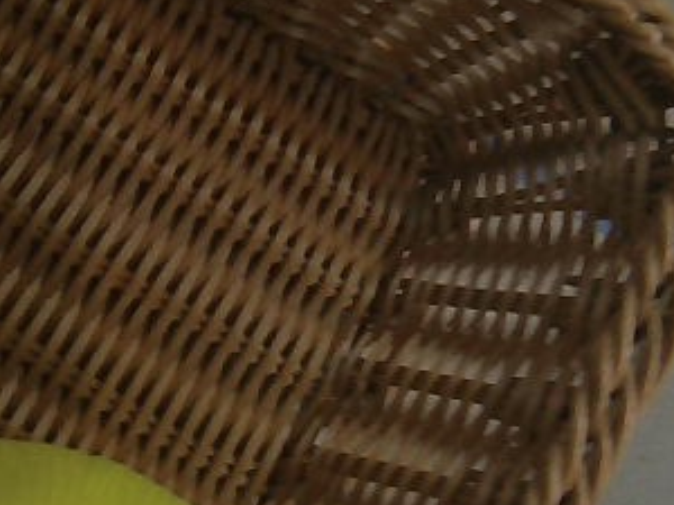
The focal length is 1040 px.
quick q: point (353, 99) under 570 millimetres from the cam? yes
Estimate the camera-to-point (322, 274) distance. 256 millimetres
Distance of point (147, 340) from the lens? 241 millimetres
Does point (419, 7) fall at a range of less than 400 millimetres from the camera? yes
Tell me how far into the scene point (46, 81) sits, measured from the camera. 239 millimetres
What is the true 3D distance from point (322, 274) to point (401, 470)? 52 millimetres
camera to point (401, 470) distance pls 232 millimetres
